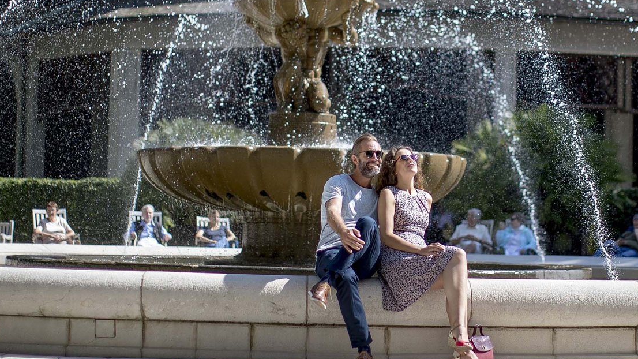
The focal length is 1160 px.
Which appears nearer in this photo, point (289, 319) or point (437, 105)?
point (289, 319)

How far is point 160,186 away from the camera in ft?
30.5

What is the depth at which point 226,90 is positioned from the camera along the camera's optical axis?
82.4 ft

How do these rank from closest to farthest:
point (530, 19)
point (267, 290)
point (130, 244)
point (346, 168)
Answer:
point (267, 290) < point (346, 168) < point (130, 244) < point (530, 19)

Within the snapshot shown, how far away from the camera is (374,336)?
6763 mm

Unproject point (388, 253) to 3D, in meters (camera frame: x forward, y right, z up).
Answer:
(6.83, 0.41, -0.43)

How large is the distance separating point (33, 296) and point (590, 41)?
17.1 m

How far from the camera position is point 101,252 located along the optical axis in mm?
12137

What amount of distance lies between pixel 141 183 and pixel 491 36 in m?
7.18

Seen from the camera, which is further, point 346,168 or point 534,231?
point 534,231

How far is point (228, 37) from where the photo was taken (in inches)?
911

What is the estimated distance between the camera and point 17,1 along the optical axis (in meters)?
27.1

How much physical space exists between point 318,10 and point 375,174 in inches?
103

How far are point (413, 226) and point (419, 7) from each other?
580 inches

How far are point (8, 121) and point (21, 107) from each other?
7.06ft

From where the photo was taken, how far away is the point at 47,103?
26.8m

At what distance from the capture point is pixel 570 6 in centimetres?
2166

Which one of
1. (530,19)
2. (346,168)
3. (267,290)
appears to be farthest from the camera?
(530,19)

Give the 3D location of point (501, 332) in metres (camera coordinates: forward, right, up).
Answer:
(6.85, 1.08, -0.90)

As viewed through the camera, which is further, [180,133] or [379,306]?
[180,133]

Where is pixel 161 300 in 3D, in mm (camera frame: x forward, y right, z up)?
(6733, -897, -691)

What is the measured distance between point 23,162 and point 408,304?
68.9ft

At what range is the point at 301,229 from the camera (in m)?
9.21
